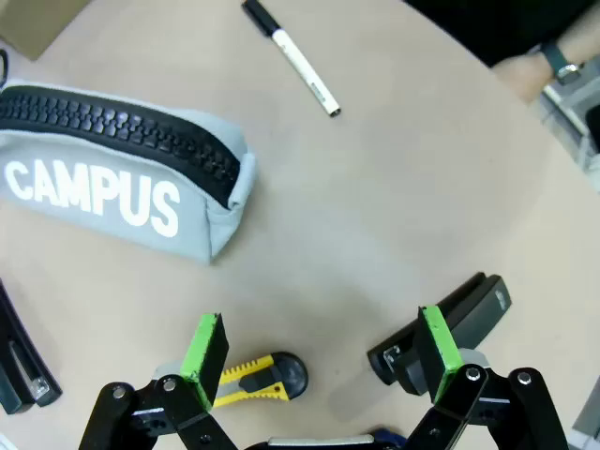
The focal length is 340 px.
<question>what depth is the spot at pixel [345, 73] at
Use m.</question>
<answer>0.269 m.</answer>
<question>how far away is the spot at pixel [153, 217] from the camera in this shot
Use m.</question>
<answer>0.202 m.</answer>
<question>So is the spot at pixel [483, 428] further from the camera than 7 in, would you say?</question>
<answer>Yes.</answer>
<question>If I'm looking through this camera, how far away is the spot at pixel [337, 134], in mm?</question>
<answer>263 mm.</answer>
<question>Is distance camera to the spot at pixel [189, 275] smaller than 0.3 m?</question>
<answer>Yes.</answer>
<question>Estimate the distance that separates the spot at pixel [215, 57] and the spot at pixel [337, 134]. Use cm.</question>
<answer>12.4 cm.</answer>
